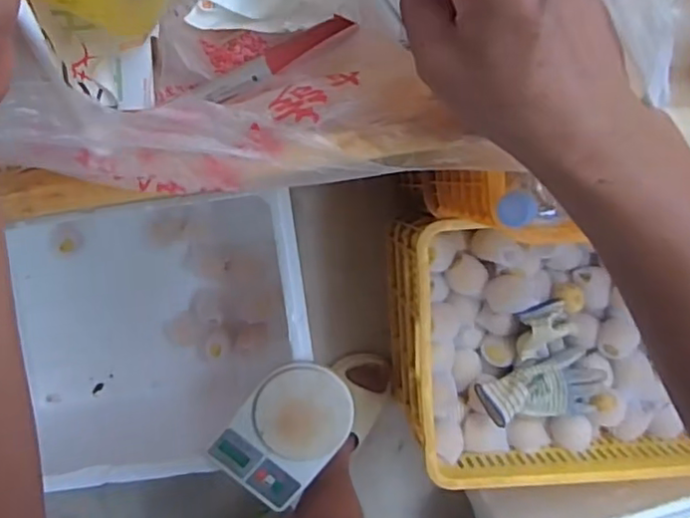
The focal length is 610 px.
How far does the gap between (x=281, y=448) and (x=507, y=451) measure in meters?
0.391

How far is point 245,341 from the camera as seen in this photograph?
1178 mm

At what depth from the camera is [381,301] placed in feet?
4.195

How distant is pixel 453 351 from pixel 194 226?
1.771 feet

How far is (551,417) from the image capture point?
1.082 meters

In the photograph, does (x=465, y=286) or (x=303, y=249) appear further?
(x=303, y=249)

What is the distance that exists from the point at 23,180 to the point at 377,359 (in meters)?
1.002

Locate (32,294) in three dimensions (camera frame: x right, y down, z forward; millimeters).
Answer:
(-608, 69, 1123)

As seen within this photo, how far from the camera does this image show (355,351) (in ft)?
4.294

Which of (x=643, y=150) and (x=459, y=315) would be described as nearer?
(x=643, y=150)

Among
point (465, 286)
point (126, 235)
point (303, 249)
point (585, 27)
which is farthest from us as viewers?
point (303, 249)

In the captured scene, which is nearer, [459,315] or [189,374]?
[459,315]

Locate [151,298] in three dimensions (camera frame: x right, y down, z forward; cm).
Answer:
(-39.9, 8.1, 121.6)

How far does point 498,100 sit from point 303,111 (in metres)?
0.095

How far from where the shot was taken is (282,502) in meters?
0.947

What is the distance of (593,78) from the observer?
0.247 meters

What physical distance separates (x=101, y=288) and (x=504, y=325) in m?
0.765

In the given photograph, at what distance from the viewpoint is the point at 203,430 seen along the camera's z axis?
49.22 inches

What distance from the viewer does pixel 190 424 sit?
1256 mm

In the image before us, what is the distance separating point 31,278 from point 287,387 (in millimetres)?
579

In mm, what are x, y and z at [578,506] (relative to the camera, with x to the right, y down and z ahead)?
(376, 402, 1068)

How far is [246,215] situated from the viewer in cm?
117.1

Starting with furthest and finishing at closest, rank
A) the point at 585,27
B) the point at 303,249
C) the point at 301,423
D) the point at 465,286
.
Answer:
the point at 303,249 → the point at 465,286 → the point at 301,423 → the point at 585,27
